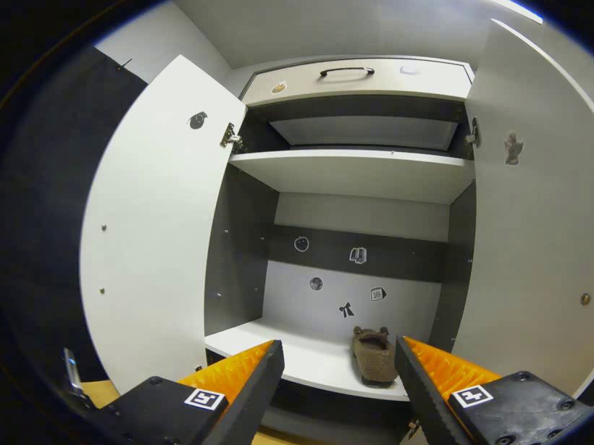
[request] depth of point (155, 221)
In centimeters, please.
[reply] It's about 32.8 centimeters away.
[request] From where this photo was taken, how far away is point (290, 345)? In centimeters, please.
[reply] Close to 47.7 centimeters.
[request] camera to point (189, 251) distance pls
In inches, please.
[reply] 15.8 inches, roughly.
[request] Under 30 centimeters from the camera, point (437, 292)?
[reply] nope
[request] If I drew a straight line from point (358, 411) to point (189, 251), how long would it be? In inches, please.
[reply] They're about 22.8 inches apart.
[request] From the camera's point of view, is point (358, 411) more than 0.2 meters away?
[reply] yep
